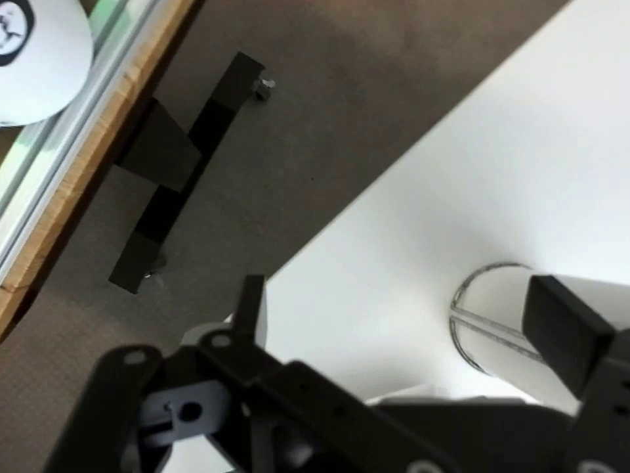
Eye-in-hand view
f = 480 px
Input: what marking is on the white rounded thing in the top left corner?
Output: it has a black oval with a small black and white picture inside.
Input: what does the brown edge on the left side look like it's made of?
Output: it looks like it's made of wood.
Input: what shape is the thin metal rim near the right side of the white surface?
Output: it's curved like a ring, with a straight bar running across it.
Input: Camera distance of the spot located at x=494, y=298? Round it.
Output: That's 46 centimeters.
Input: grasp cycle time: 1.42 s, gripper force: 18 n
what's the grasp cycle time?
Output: the grasp cycle time is 1.42 s.
